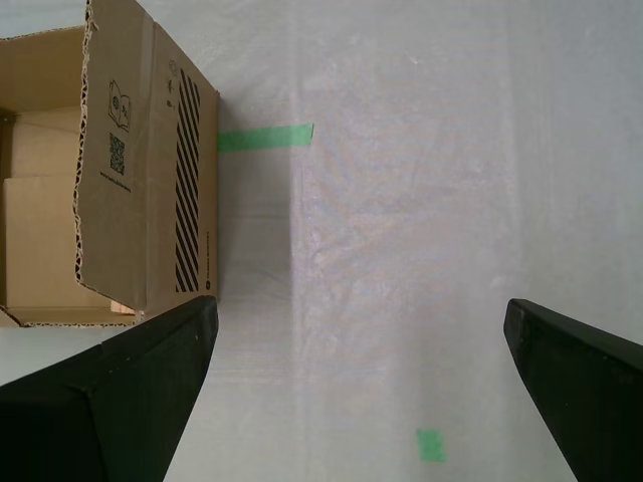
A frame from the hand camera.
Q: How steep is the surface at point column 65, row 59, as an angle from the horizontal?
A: 89 deg
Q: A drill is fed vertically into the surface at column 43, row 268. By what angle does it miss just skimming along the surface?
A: 89 deg
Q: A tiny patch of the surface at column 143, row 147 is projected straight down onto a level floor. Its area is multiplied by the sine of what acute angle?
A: 8 deg
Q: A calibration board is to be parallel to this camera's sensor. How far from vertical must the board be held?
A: 80 deg
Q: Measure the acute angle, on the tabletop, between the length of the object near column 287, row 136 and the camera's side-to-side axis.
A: 2 deg
